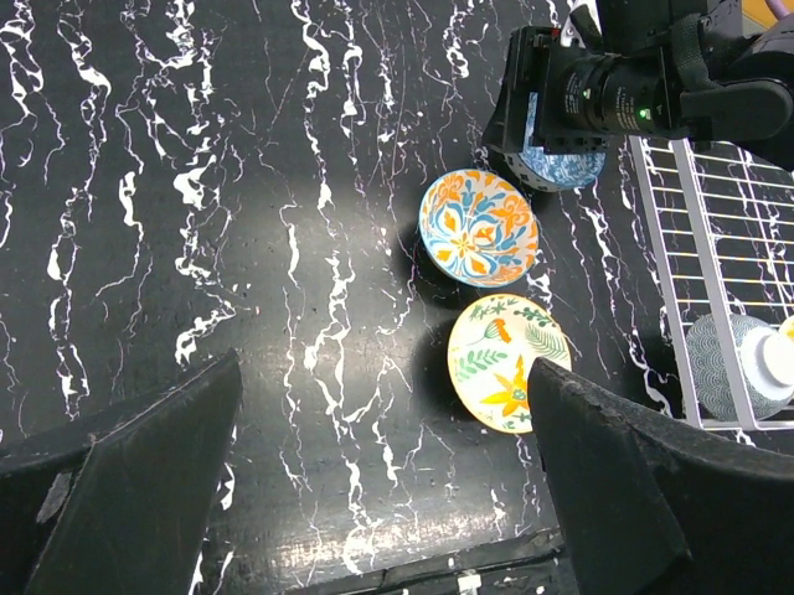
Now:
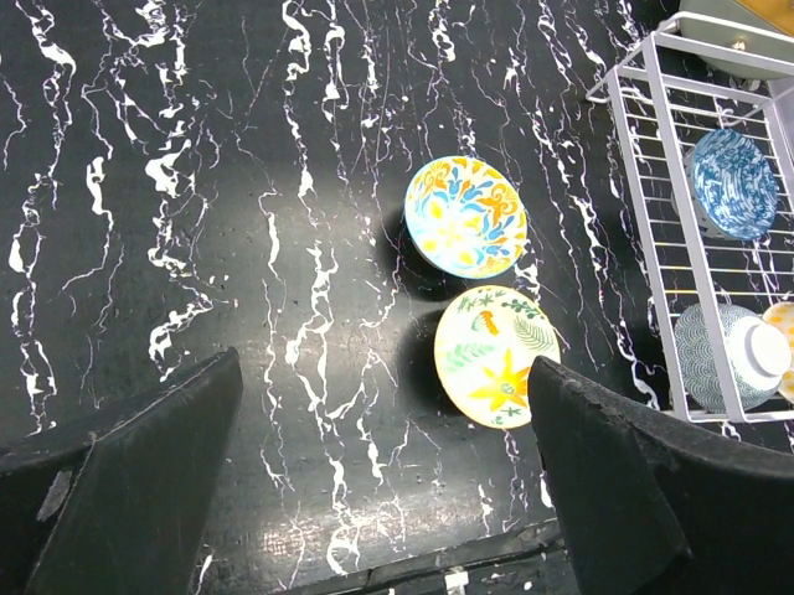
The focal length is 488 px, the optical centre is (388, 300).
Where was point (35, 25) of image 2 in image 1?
[74, 50]
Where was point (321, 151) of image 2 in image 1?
[340, 165]
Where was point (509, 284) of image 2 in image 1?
[521, 293]
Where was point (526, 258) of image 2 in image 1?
[538, 267]
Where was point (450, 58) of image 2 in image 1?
[464, 75]
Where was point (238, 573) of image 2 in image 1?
[258, 569]
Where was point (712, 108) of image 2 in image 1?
hidden
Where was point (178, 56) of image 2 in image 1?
[204, 76]
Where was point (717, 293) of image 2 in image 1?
[731, 302]
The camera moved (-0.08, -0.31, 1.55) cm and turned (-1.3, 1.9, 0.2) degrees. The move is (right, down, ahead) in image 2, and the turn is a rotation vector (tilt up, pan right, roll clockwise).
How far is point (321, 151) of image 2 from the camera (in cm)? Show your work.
Same point in image 1: (340, 165)
Lens distortion: small
Corrected for the turn = (340, 165) rotated by (1.3, -1.9, -0.2) degrees = (323, 153)
Disparity in x = 323 - 321 = 2 px, too small to triangulate
Depth by eye: about 47.5 cm
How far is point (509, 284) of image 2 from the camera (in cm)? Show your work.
Same point in image 1: (521, 293)
Lens distortion: small
Corrected for the turn = (521, 293) rotated by (1.3, -1.9, -0.2) degrees = (504, 282)
Disparity in x = 504 - 509 = -5 px, too small to triangulate
Depth by eye: about 50.2 cm
